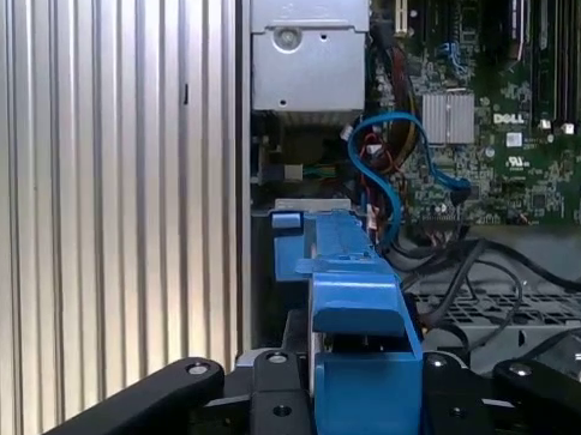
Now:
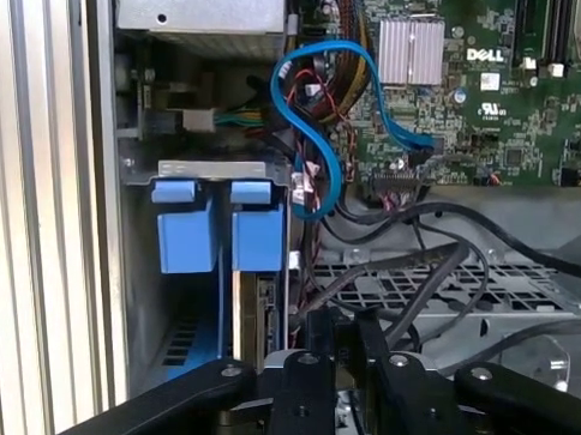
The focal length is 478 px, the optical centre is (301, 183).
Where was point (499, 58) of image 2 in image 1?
[521, 120]
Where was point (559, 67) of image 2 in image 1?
[571, 126]
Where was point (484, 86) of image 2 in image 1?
[509, 143]
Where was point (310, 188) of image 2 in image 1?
[373, 226]
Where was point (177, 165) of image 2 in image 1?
[288, 202]
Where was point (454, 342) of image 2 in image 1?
[497, 349]
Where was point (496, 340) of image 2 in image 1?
[532, 347]
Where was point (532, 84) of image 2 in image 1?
[549, 140]
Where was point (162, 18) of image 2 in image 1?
[283, 102]
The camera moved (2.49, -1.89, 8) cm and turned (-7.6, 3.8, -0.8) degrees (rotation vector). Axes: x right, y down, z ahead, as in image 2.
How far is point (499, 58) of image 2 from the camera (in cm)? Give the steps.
In image 1: (521, 120)
Lens distortion: small
Without the rotation = (521, 120) rotated by (7.6, -3.8, 0.8) degrees = (490, 60)
Shift in x = 490 − 499 = -9 px, too small to triangulate
Depth ≈ 33.2 cm
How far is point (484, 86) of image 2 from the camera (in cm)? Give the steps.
In image 1: (509, 143)
Lens distortion: small
Without the rotation = (509, 143) rotated by (7.6, -3.8, 0.8) degrees = (477, 83)
Shift in x = 477 − 484 = -7 px, too small to triangulate
Depth ≈ 33.4 cm
